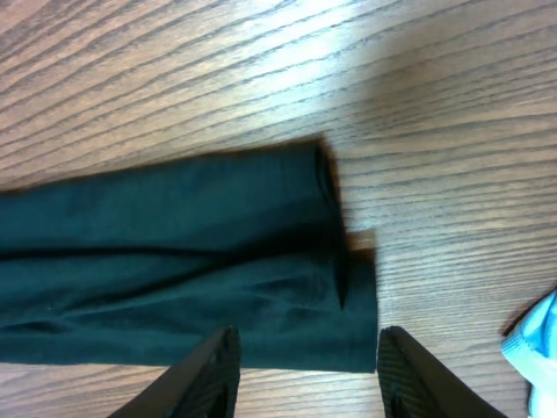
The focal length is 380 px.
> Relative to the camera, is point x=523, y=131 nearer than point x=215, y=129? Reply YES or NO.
YES
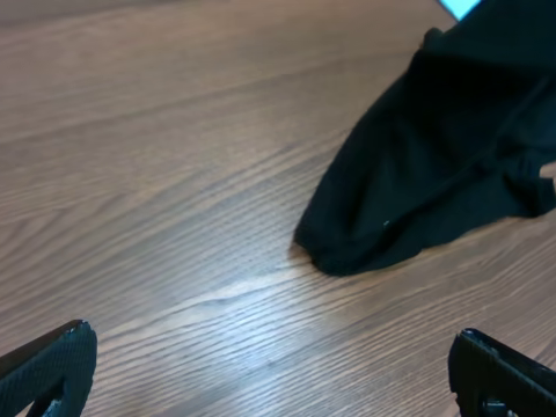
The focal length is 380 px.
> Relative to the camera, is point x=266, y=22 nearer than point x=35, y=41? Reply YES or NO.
NO
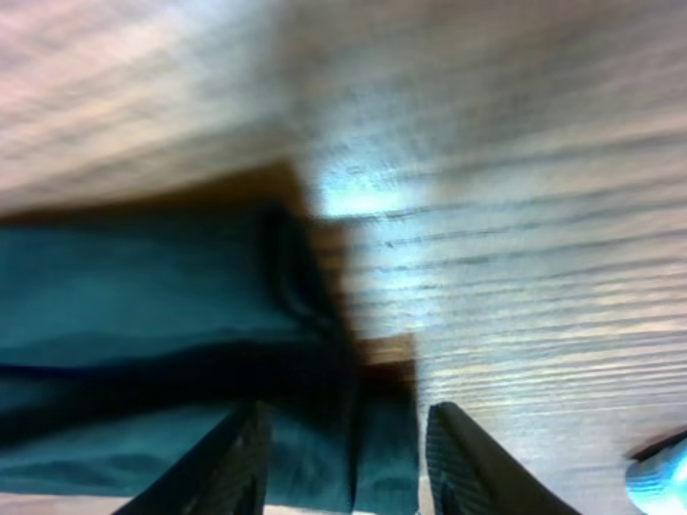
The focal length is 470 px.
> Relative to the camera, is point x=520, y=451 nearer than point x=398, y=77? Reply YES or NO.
NO
